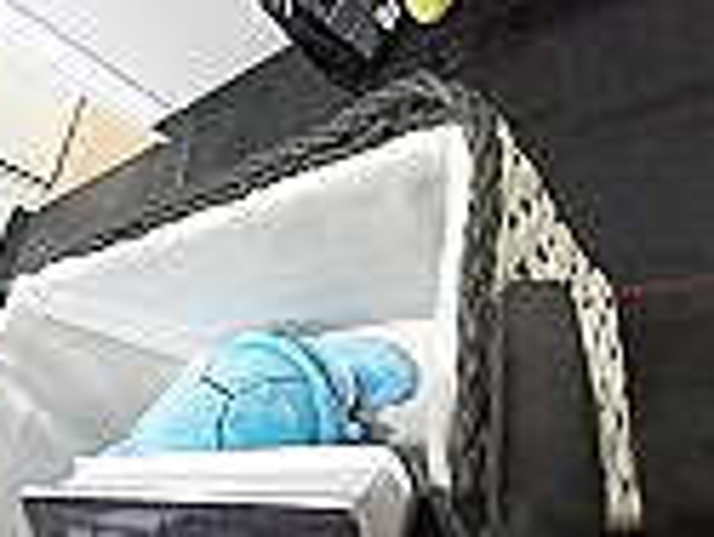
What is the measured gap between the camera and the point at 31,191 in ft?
9.848

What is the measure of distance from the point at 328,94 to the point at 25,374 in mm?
1384

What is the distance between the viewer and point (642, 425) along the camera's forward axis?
2.429 feet

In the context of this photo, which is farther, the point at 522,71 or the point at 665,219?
the point at 522,71

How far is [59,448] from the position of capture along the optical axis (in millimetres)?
367

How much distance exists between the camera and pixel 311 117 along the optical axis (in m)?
1.600

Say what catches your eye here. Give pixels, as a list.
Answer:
- blue plush [271,391]
- flat white box [231,477]

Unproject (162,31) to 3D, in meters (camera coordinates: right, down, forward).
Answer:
(-0.637, -0.781, 1.675)

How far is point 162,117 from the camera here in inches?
81.35

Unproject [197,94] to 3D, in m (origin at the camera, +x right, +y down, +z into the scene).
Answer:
(-0.607, -0.665, 1.937)

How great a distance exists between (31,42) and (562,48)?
1.729 metres

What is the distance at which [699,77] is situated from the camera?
2.856ft

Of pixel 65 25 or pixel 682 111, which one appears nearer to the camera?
pixel 682 111

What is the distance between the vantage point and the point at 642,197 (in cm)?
86.4

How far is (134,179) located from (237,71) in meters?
0.825

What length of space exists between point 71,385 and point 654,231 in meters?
0.864

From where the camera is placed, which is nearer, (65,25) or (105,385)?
(105,385)

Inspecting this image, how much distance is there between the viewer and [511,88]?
1.141 meters
